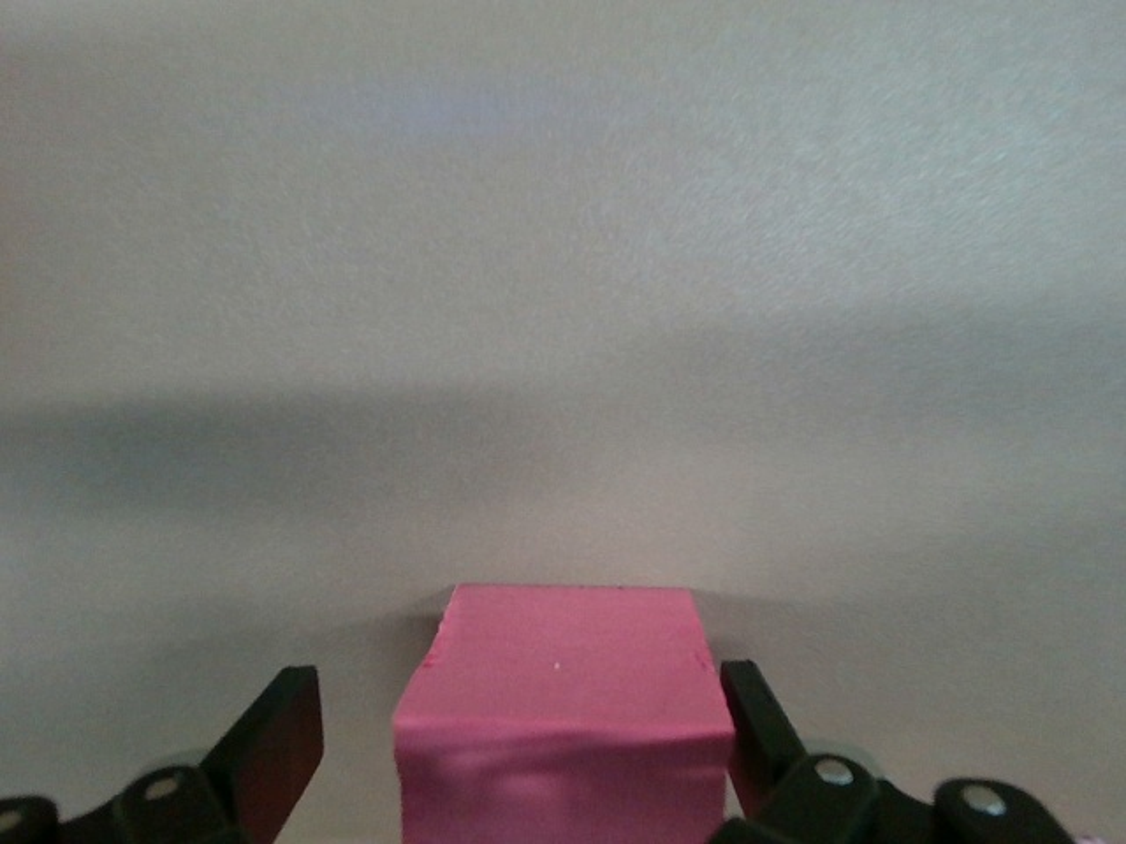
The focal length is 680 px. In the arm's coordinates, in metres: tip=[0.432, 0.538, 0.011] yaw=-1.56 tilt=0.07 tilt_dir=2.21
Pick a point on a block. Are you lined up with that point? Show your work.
Block: at (563, 704)
Spot straight below the gripper: (522, 672)
Offset right in the picture ≈ 0.012 m
Offset up in the picture ≈ 0.015 m, after correcting for the viewing angle (in raw pixels, the point is below the landing spot)
Picture right, in the arm's axes = (cos(yaw), sin(yaw)) = (cos(-1.56), sin(-1.56)) = (0.011, -1.000)
Picture up, in the arm's axes = (-sin(yaw), cos(yaw)) = (1.000, 0.011)
Move = offset right * picture right + offset up * picture up = 0.012 * (0.011, -1.000) + 0.015 * (1.000, 0.011) = (0.015, -0.012) m
New position = tip + move = (0.432, 0.538) + (0.015, -0.012) = (0.447, 0.526) m
Distance to move = sqrt(0.015^2 + (-0.012)^2) = 0.019 m
Lined up (within 0.02 m)? 0.019 < 0.02, so yes
